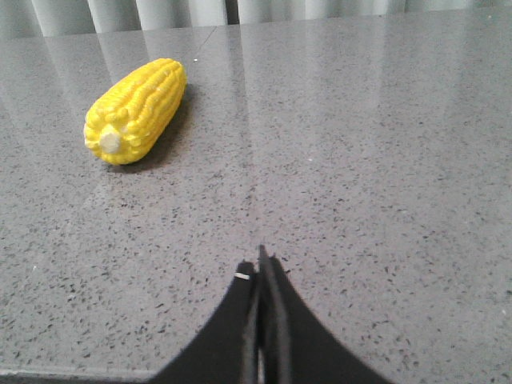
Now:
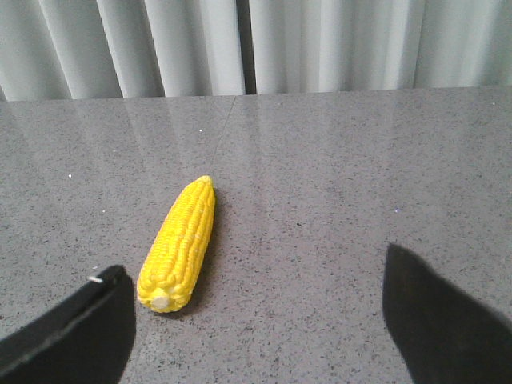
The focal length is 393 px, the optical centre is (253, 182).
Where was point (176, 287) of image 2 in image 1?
[129, 124]
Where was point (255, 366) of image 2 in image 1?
[223, 203]
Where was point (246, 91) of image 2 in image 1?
[228, 22]
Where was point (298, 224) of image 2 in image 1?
[280, 102]
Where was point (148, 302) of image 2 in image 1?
[97, 147]
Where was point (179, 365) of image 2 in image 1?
[131, 206]
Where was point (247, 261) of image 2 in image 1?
[220, 129]
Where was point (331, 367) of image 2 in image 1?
[314, 199]
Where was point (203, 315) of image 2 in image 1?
[165, 169]
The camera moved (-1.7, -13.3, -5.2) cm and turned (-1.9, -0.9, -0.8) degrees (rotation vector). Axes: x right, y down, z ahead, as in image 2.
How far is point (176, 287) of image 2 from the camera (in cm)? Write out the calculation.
Same point in image 1: (129, 124)
Lens distortion: small
Corrected for the turn = (129, 124) rotated by (1.9, 0.9, 0.8) degrees = (136, 109)
Shift in y = 109 - 287 = -178 px
Pixels from centre = 109 - 182 = -73 px
Depth = (focal length * move down - pixels from centre * move ahead) / shift = (393 * (-13.3) - (-73) * (-5.2)) / (-178) = (-5226.9 - 379.6) / (-178) = -5606.5 / (-178) = 31.5 cm
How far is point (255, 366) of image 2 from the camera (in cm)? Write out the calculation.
Same point in image 1: (223, 203)
Lens distortion: small
Corrected for the turn = (223, 203) rotated by (1.9, 0.9, 0.8) degrees = (229, 190)
Shift in y = 190 - 366 = -176 px
Pixels from centre = 190 - 182 = 8 px
Depth = (focal length * move down - pixels from centre * move ahead) / shift = (393 * (-13.3) - 8 * (-5.2)) / (-176) = (-5226.9 - (-41.6)) / (-176) = -5185.3 / (-176) = 29.5 cm
